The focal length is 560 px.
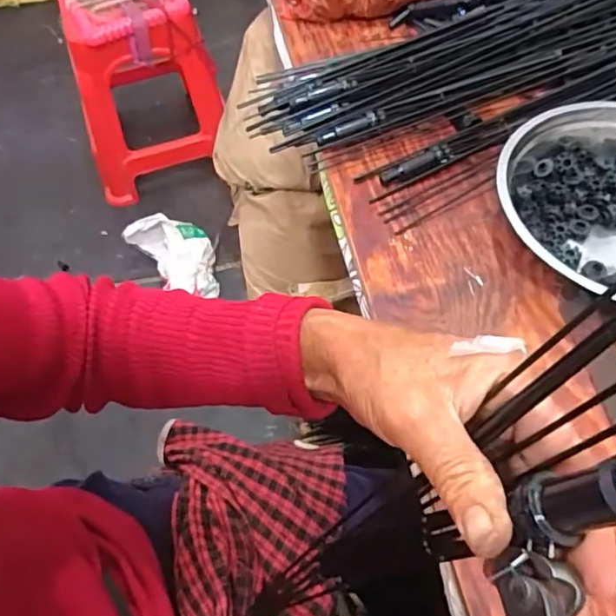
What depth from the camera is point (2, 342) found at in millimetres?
316

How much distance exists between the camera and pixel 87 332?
35.3 cm

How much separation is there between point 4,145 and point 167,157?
0.622 meters

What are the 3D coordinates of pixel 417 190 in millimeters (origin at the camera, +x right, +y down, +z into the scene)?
(111, -121, 579)

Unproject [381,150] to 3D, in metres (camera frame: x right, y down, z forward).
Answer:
(0.079, -0.171, 0.606)

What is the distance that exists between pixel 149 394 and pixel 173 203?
1.342 metres

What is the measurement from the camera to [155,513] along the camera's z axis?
55.9 centimetres

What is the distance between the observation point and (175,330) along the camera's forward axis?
34.7 cm

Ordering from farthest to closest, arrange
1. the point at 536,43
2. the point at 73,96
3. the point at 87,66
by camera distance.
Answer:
the point at 73,96
the point at 87,66
the point at 536,43

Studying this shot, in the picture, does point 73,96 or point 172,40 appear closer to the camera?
point 172,40

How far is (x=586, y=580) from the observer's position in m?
0.207

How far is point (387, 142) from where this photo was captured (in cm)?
60.7

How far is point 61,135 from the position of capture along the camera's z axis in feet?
5.813

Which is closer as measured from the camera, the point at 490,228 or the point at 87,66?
the point at 490,228

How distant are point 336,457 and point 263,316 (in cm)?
39.0

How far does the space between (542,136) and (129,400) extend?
0.458m

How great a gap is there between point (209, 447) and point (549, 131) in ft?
1.587

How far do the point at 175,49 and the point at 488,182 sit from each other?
1.014 m

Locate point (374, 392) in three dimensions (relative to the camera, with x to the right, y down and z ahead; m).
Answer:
(0.029, 0.037, 0.256)

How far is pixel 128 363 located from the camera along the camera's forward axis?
36.4 centimetres

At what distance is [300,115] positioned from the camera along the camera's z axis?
2.051 feet

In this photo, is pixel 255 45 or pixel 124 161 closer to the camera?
pixel 255 45

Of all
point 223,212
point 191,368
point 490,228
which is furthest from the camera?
point 223,212
